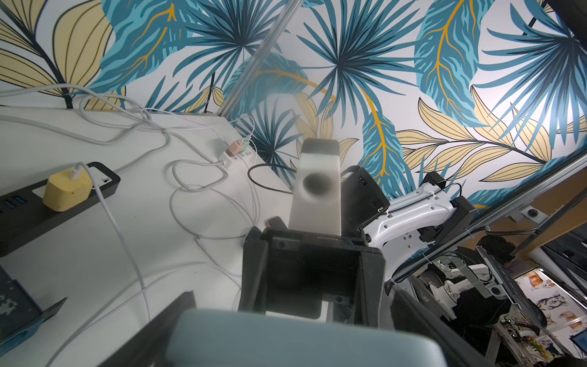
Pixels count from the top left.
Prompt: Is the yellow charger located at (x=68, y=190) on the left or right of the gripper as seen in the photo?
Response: From what I can see, left.

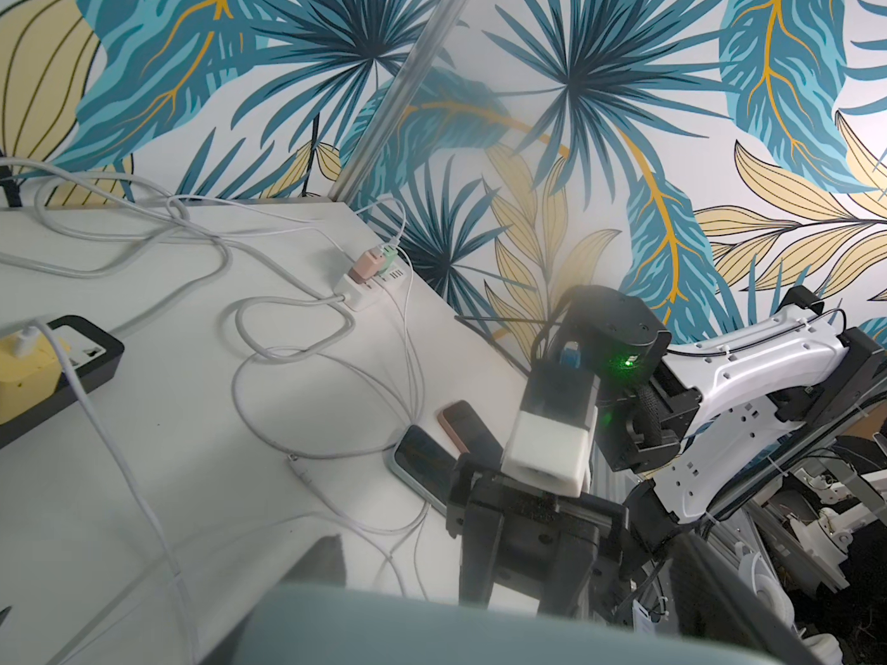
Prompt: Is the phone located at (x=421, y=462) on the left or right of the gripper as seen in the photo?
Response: From what I can see, left.

